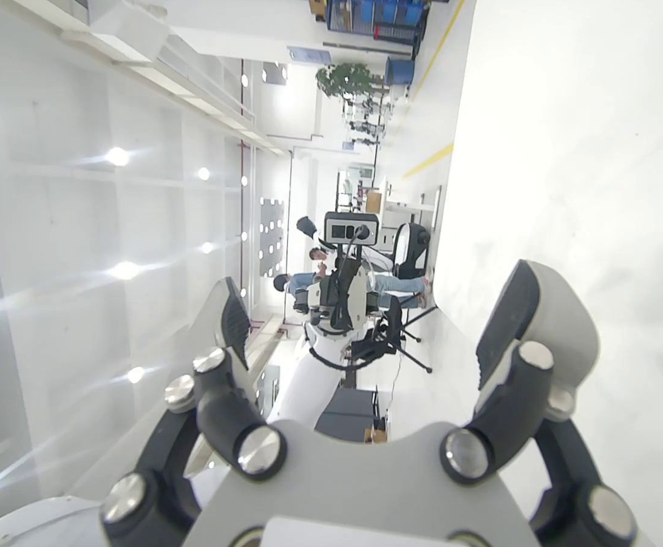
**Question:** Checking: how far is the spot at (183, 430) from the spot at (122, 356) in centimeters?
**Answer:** ~541.6 cm

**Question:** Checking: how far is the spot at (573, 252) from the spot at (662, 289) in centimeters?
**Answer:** ~6.5 cm

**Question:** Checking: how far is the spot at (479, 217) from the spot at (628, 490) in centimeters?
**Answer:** ~29.1 cm

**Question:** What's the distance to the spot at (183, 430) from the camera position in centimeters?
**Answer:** ~8.0 cm

